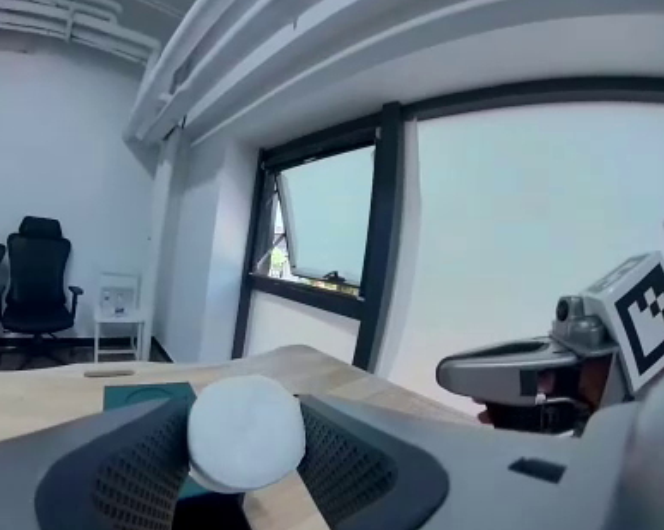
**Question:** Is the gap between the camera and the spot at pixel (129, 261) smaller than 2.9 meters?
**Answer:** yes

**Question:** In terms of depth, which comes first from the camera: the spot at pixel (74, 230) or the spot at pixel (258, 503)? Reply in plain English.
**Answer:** From the camera's viewpoint, the closer of the spot at pixel (74, 230) and the spot at pixel (258, 503) is the spot at pixel (258, 503).

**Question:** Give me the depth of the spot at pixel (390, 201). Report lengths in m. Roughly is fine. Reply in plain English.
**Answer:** The z-distance from the camera to the spot at pixel (390, 201) is 1.11 meters.

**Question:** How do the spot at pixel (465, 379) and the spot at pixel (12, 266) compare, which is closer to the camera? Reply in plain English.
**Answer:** Measured from the camera, the closer of the spot at pixel (465, 379) and the spot at pixel (12, 266) is the spot at pixel (465, 379).

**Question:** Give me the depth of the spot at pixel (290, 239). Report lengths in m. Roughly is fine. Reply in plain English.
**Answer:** The camera sees the spot at pixel (290, 239) at a depth of 1.86 meters.

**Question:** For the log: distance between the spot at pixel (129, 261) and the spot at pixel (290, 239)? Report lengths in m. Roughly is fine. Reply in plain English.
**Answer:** distance from the spot at pixel (129, 261) to the spot at pixel (290, 239) is roughly 1.57 meters

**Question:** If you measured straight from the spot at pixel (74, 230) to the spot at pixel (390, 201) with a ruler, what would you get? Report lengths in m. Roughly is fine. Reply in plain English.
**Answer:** The estimated distance from the spot at pixel (390, 201) to the spot at pixel (74, 230) is 2.39 meters.

